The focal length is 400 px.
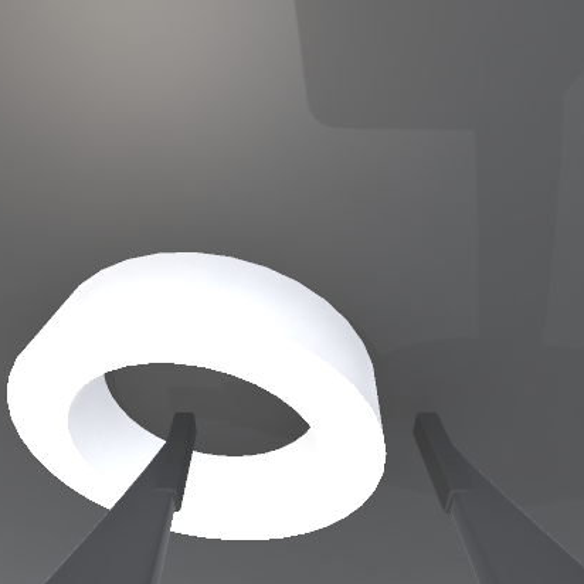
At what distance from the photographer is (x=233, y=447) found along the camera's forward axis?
153 mm

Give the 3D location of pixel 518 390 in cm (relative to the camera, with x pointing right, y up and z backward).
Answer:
(6.8, -3.0, -12.6)

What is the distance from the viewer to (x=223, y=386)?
0.133 m

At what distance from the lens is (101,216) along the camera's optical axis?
0.325ft

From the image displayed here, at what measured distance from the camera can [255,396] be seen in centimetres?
13.5

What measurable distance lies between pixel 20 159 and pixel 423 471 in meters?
0.164

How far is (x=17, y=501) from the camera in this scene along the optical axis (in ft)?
0.633

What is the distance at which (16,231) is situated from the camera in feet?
0.338

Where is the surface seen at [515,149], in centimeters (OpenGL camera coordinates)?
(4.5, 2.9, -8.7)

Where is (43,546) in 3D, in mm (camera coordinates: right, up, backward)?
(-149, -152, -224)

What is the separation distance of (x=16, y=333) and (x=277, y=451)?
101 mm

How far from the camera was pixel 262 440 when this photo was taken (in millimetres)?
149

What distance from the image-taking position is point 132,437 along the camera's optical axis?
0.472ft

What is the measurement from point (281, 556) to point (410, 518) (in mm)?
77

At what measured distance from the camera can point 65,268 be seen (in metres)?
0.109
